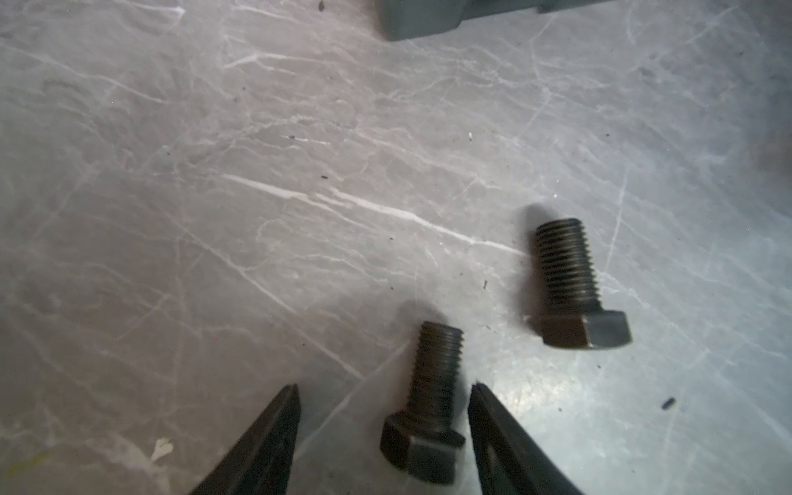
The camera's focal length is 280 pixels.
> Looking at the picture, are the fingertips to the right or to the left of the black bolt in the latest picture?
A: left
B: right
A
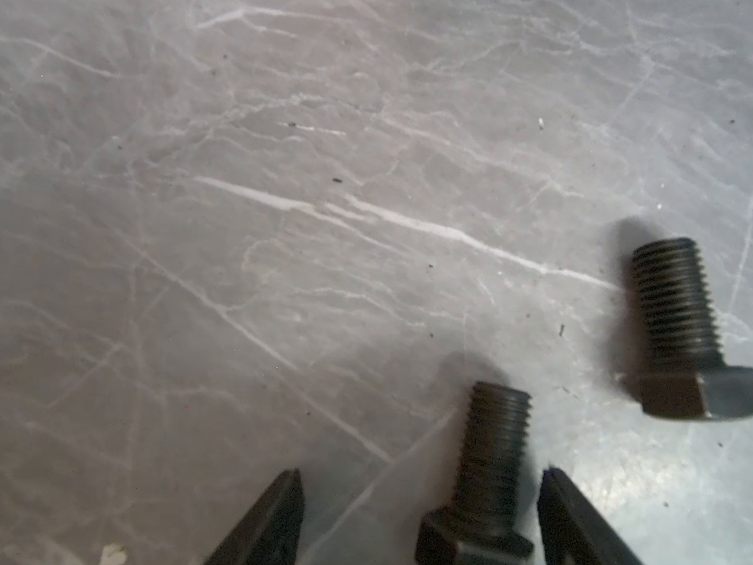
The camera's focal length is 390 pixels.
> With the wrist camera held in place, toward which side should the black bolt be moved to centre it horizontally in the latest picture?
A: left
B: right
A
